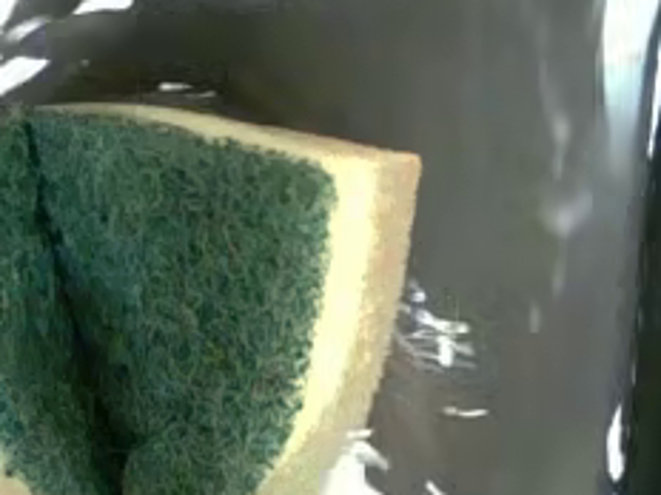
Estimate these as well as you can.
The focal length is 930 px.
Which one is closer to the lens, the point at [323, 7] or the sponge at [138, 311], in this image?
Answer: the sponge at [138, 311]
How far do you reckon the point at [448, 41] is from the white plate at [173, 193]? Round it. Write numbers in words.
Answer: not in this picture
